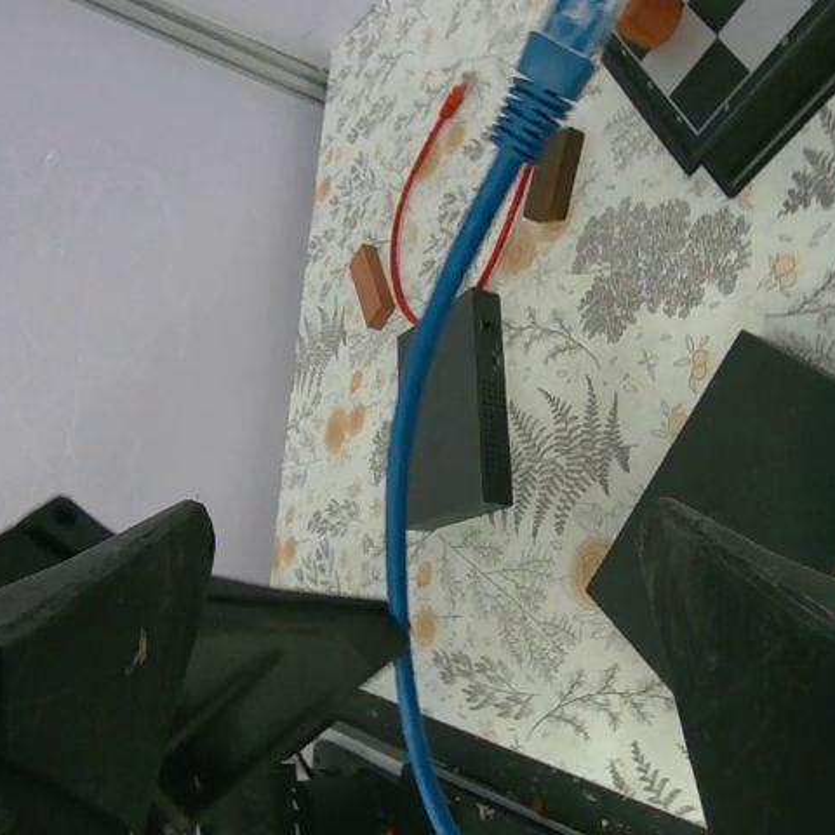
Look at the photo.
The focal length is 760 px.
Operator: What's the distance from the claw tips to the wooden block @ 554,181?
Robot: 0.402 m.
